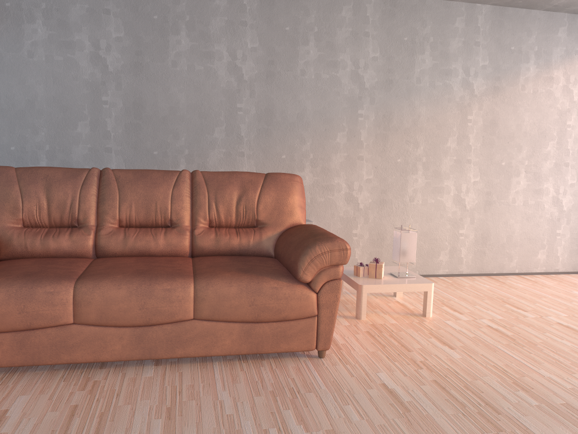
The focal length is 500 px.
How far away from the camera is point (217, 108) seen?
4.09 metres

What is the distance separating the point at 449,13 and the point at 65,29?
125 inches

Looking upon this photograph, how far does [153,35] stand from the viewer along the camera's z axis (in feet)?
12.9

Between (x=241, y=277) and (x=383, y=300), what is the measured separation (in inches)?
64.3

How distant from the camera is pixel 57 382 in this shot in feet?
7.57

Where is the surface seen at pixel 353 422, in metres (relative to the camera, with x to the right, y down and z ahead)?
(0.26, 0.84, 2.04)

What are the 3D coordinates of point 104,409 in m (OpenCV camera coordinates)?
(-0.77, 0.80, 2.08)

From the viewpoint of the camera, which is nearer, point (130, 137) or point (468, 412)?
point (468, 412)

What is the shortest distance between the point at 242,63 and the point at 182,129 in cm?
73

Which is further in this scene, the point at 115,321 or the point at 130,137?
the point at 130,137

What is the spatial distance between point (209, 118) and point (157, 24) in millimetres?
820

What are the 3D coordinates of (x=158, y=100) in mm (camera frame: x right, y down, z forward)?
(-1036, -928, 3987)

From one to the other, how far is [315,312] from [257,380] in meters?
0.46

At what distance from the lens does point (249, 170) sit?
4.20m

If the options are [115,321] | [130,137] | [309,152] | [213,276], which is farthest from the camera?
[309,152]

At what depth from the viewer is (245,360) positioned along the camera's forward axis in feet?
8.63

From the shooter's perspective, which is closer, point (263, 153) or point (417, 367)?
point (417, 367)

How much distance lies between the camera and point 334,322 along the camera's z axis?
8.69 ft

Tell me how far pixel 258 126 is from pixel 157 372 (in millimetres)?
2323

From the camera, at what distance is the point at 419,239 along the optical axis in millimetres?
4608

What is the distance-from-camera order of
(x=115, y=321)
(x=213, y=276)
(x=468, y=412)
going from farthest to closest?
(x=213, y=276) > (x=115, y=321) > (x=468, y=412)

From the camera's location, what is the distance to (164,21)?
155 inches

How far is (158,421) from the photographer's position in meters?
2.00
